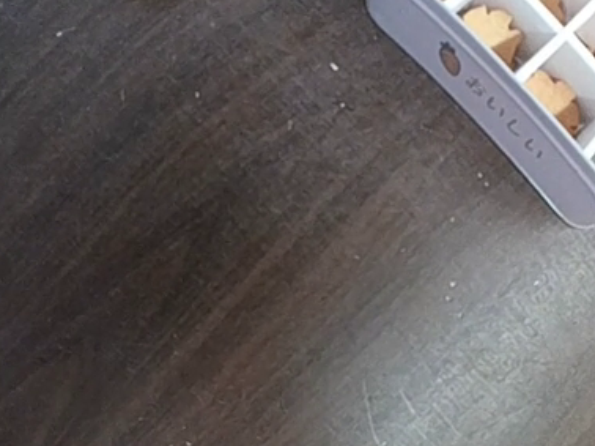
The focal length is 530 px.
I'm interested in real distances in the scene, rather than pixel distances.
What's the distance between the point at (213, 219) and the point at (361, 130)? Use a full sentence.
The point at (213, 219) and the point at (361, 130) are 8.7 centimeters apart.
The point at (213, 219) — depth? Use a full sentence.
Looking through the camera, the point at (213, 219) is about 25.8 centimeters away.
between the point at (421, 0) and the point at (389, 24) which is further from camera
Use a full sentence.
Between the point at (421, 0) and the point at (389, 24), the object deeper in the scene is the point at (389, 24).
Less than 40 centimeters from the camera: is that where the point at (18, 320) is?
yes
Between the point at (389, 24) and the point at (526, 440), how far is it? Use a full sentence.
A straight line from the point at (526, 440) to the point at (389, 24) would be 23.3 centimeters long.
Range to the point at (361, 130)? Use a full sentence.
The distance between the lens and the point at (361, 130) is 26.5 centimeters.
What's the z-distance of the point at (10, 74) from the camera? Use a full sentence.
From the viewpoint of this photo, the point at (10, 74) is 26.1 centimeters away.
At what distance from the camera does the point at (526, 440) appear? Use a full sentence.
The estimated depth of the point at (526, 440) from the camera is 25.3 centimeters.
